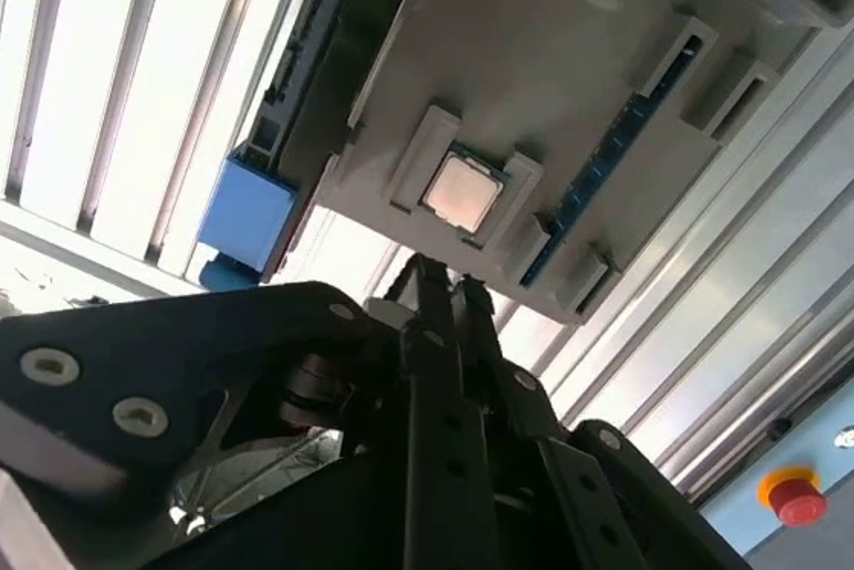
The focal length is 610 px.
Grasp planning: width of the red button?
=> about 2.7 centimetres
How far is the red button from where the picture was taken?
=> about 36.6 centimetres
